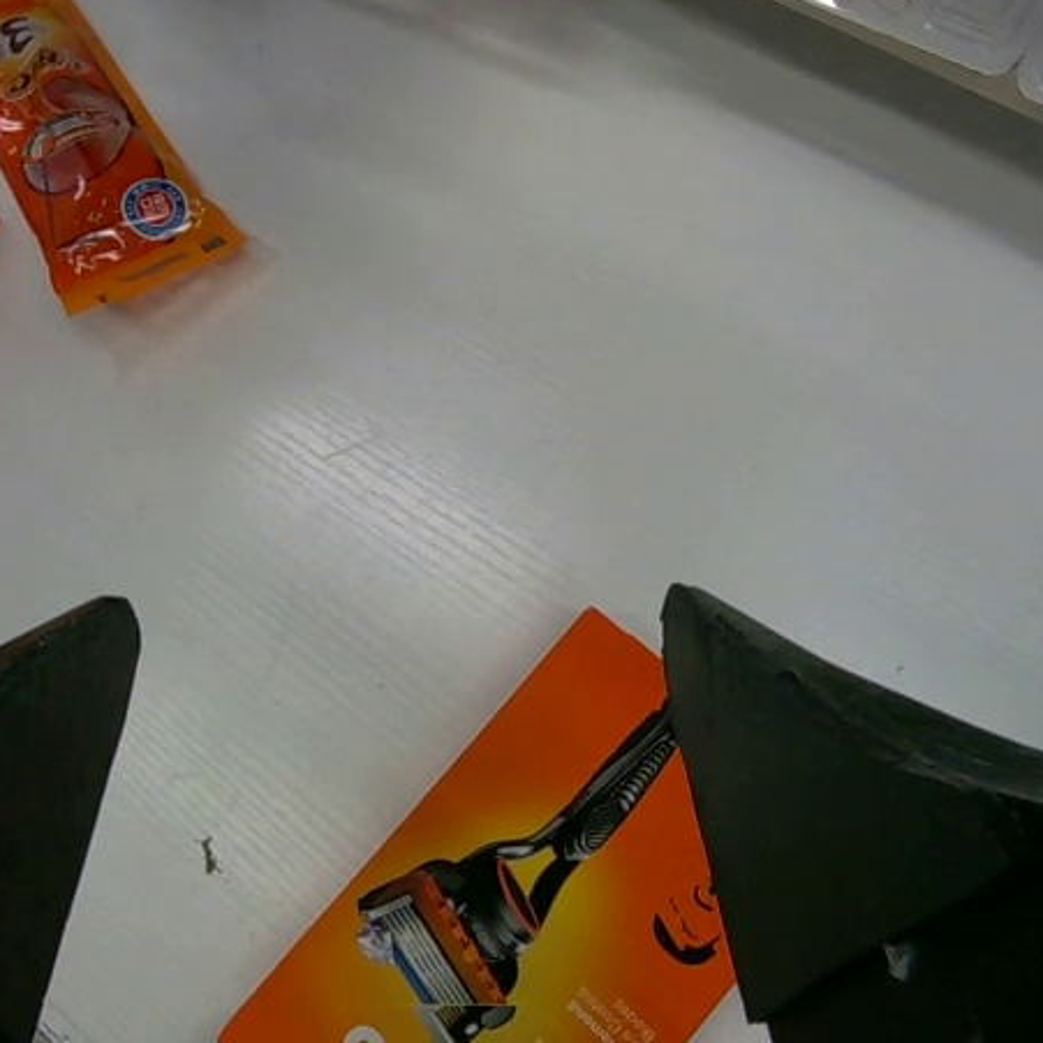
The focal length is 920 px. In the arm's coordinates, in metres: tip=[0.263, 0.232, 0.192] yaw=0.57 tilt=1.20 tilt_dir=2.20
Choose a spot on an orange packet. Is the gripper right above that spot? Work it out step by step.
Orange packet: pixel (123, 220)
Going straight down, the gripper lands at: (492, 705)
Offset right in the picture ≈ -0.132 m
Offset up in the picture ≈ 0.181 m
Picture right, in the arm's axes = (cos(yaw), sin(yaw)) = (cos(0.57), sin(0.57)) = (0.842, 0.540)
Picture up, in the arm's axes = (-sin(yaw), cos(yaw)) = (-0.540, 0.842)
Move = offset right × picture right + offset up × picture up = -0.132 × (0.842, 0.540) + 0.181 × (-0.540, 0.842) = (-0.209, 0.081) m
New position = tip + move = (0.263, 0.232) + (-0.209, 0.081) = (0.054, 0.313) m
Distance to move = √((-0.209)² + 0.081²) = 0.224 m
Lined up (within 0.02 m)? 0.224 ≥ 0.02, so no
